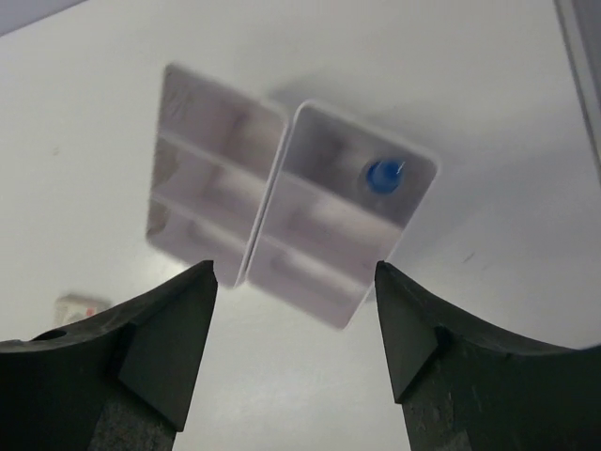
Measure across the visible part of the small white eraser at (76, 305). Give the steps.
True size ~ 5.2 cm
Opposite edges: (54, 313), (101, 298)
Apparent size = sqrt((101 - 54)**2 + (313 - 298)**2) = 49 px
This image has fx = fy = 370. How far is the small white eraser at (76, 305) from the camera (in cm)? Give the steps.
Distance from the camera = focal length * true size / apparent size = 370 * 5.2 / 49 = 39.3 cm
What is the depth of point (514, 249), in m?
0.335
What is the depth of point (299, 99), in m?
0.356
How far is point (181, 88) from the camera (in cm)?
24.5
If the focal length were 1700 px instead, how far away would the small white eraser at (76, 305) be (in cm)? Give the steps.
Distance from the camera = focal length * true size / apparent size = 1700 * 5.2 / 49 = 180.4 cm
